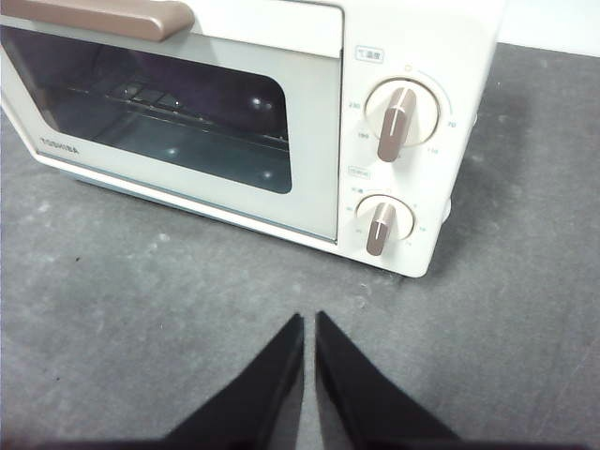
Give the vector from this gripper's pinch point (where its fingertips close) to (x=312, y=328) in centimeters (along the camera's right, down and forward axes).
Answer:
(0.3, 4.5, 17.5)

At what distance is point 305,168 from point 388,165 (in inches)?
2.22

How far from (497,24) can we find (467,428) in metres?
0.219

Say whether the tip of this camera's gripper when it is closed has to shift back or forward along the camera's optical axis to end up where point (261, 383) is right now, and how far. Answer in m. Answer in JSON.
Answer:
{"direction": "back", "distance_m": 0.042}

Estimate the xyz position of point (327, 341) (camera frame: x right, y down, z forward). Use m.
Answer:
(0.005, 0.028, 0.099)

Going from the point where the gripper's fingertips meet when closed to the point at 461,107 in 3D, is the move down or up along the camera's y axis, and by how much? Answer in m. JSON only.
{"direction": "up", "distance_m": 0.083}

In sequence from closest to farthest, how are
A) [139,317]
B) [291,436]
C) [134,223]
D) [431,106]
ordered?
[291,436]
[431,106]
[139,317]
[134,223]

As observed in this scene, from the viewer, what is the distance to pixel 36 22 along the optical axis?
27.1 centimetres

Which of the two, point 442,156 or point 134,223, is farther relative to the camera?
point 134,223

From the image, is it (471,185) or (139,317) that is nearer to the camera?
(139,317)

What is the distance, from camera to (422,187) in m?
0.235

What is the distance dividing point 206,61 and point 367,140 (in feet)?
0.330

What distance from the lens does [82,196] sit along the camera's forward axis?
0.396m

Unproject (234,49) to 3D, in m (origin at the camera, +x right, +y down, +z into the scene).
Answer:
(-0.038, -0.092, 0.223)

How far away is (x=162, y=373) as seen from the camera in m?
0.278

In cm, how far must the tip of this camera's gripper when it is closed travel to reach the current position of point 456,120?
12.9

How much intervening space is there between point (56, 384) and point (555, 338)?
33.3cm

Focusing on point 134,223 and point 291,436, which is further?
point 134,223

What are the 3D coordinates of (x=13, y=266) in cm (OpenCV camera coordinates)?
(-23.6, 3.5, 34.1)

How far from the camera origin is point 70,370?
0.921 feet

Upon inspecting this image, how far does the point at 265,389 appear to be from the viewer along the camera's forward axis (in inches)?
3.11

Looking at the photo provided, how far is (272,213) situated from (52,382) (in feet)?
0.599

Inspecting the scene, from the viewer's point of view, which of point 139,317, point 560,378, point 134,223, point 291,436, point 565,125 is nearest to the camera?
point 291,436

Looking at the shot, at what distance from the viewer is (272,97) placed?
23.6cm

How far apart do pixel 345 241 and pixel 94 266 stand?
20.3cm

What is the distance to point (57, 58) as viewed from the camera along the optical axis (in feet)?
0.963

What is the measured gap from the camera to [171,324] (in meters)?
0.303
